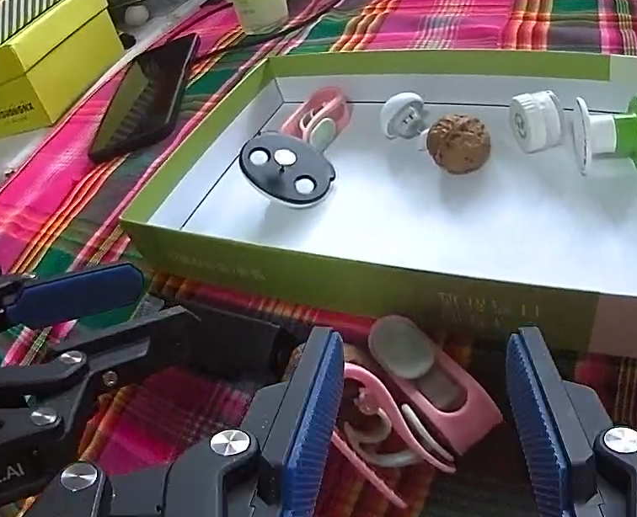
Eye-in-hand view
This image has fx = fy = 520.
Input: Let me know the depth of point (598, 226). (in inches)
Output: Its depth is about 7in.
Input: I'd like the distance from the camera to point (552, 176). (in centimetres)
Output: Close to 22cm.
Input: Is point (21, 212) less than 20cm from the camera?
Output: nope
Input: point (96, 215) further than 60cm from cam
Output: nope
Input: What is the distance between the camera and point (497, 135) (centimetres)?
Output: 24cm.
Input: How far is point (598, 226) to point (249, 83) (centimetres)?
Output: About 21cm, straight-line.
